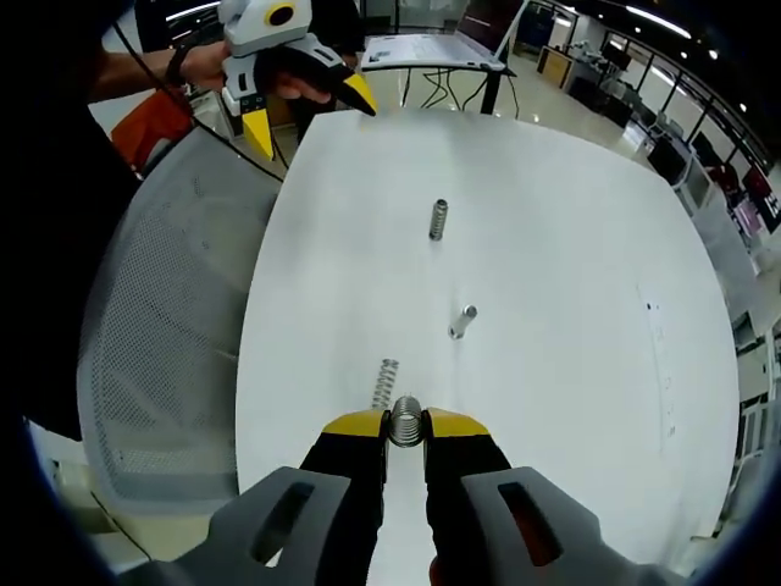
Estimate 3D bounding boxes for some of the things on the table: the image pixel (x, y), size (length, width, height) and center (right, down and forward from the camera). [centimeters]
1. metal cylinder: [457, 330]; [1.2, 1.2, 5.9]; [6.3, 2.9, 22.7] cm

